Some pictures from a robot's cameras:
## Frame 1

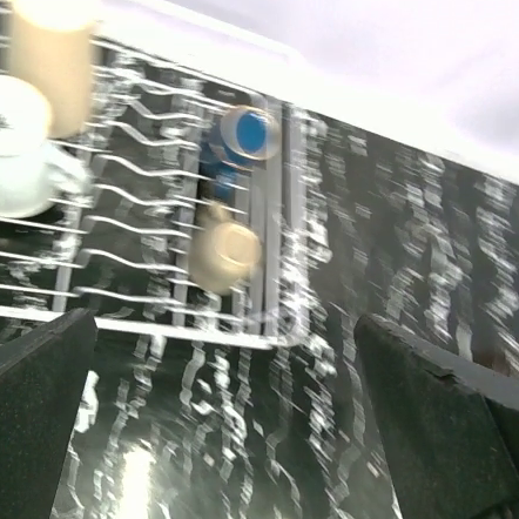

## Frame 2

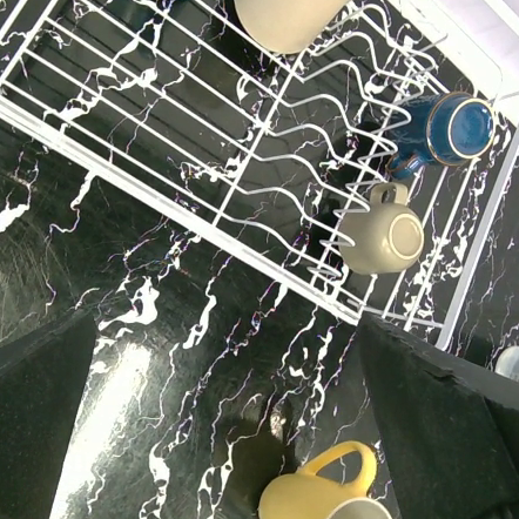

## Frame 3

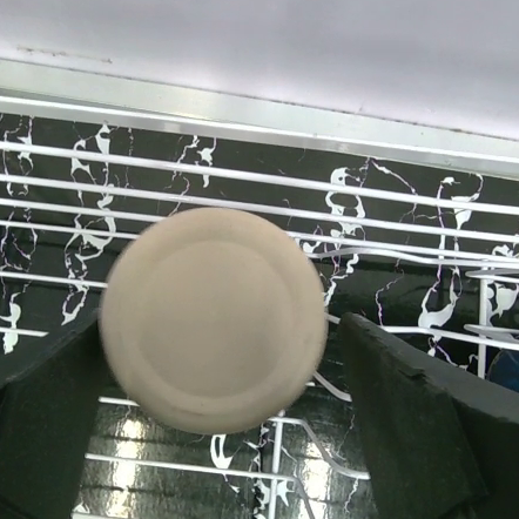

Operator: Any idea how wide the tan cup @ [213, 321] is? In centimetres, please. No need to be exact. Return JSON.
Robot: {"answer_cm": 6}
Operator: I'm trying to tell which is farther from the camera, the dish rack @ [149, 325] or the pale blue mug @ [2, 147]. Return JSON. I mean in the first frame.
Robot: {"answer": "dish rack"}
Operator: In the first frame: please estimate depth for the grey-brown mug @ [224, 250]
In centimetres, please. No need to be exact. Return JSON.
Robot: {"answer_cm": 41}
